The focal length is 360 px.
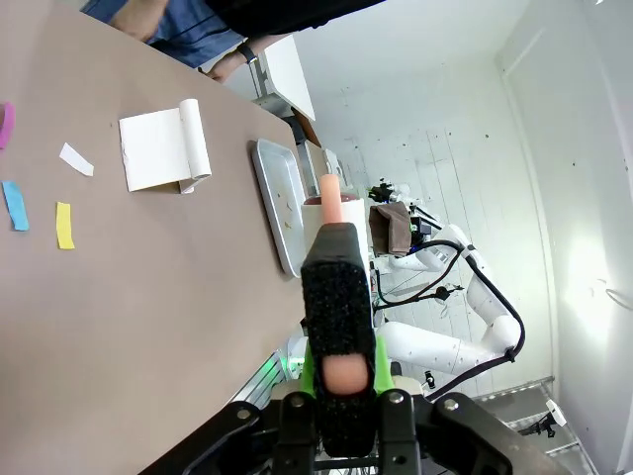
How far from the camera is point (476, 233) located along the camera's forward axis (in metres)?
3.600

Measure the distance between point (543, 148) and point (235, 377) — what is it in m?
3.633

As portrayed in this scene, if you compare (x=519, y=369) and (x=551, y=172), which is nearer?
(x=551, y=172)

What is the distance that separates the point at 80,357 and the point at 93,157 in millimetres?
229

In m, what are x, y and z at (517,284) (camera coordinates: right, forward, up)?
(2.130, 3.538, -0.301)

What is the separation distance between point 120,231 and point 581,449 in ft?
11.979

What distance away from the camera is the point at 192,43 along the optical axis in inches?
23.90

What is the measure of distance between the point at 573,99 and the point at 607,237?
45.55 inches

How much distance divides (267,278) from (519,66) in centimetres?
367.6

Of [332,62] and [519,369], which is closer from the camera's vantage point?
[332,62]

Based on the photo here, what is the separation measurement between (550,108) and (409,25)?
4.953ft

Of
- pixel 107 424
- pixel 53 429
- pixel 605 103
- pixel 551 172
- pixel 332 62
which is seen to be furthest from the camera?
pixel 332 62

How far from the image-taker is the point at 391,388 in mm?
108

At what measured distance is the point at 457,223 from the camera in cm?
363.3

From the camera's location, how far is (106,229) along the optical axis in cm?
36.3

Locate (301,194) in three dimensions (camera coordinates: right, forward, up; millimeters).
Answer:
(-70, 1084, 192)

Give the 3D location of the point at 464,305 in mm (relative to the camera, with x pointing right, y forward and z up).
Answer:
(1578, 3789, -541)

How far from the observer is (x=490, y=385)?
3745 millimetres

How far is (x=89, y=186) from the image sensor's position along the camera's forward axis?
13.55 inches

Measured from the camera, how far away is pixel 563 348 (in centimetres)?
320.6

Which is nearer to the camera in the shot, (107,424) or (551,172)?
(107,424)

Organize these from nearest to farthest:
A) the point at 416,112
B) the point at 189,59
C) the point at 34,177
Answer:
the point at 34,177 → the point at 189,59 → the point at 416,112

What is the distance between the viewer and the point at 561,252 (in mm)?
3064
